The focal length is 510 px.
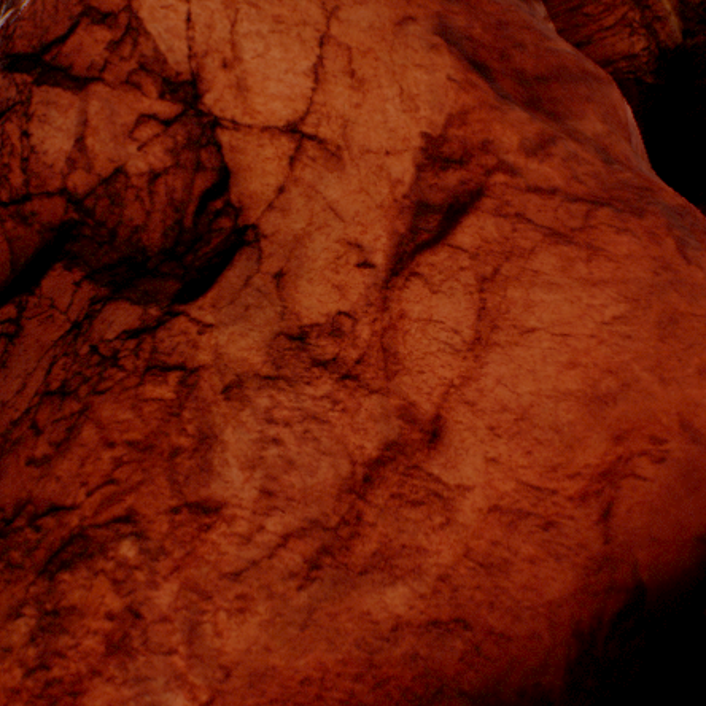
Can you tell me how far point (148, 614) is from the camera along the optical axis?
5.48m

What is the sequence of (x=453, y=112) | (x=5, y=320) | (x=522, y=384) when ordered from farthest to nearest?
(x=5, y=320), (x=453, y=112), (x=522, y=384)

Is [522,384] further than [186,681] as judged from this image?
Yes

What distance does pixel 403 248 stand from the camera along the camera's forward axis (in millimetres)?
6790

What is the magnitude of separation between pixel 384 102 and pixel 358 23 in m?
1.42

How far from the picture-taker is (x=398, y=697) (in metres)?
5.67

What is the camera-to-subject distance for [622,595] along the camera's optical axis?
635cm

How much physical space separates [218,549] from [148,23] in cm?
739

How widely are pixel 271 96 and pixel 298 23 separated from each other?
4.07ft

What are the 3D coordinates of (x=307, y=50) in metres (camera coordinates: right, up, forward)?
(-0.65, 4.48, 7.42)

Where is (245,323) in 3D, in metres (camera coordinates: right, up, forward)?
(-1.33, 0.38, 6.51)

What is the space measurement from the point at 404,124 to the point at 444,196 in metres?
1.22

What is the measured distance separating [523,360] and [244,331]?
3.58 meters

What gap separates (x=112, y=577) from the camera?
5599mm

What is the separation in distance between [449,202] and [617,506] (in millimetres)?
4683

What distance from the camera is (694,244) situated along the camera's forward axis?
7742 mm

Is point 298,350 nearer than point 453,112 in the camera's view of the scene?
Yes

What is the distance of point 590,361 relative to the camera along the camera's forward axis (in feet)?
21.7

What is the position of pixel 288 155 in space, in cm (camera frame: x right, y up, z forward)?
(-91, 287, 735)

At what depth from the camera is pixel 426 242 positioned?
22.4ft

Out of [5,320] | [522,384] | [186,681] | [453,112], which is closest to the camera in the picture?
[186,681]

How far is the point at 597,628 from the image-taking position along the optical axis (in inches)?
246
